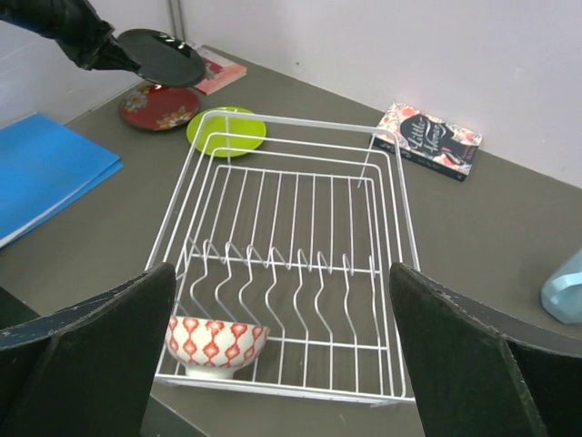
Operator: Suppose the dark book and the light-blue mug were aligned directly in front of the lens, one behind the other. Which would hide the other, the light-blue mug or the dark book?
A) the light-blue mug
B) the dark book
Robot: A) the light-blue mug
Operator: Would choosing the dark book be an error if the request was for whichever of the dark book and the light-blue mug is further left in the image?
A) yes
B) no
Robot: B) no
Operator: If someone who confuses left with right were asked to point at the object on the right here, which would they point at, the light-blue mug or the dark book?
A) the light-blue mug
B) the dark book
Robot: B) the dark book
